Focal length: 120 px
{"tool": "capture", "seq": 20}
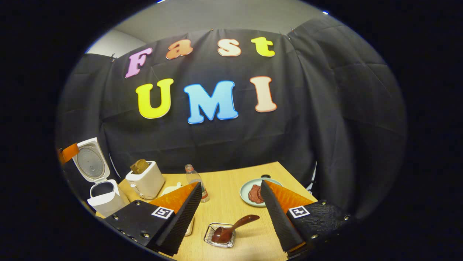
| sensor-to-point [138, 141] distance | 725 millimeters |
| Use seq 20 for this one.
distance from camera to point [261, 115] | 838 millimeters |
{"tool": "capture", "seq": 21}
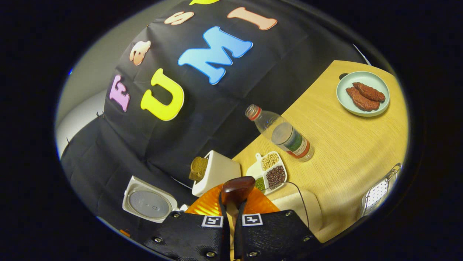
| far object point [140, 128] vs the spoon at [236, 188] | point [140, 128] |
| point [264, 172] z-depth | 381 millimeters |
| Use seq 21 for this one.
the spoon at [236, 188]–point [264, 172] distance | 337 millimeters |
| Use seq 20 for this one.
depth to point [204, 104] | 793 millimeters |
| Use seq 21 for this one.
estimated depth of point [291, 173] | 299 millimeters |
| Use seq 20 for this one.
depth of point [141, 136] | 733 millimeters |
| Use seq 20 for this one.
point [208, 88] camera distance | 790 millimeters |
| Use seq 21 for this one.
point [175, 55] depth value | 526 millimeters |
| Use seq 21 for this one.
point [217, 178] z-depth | 393 millimeters |
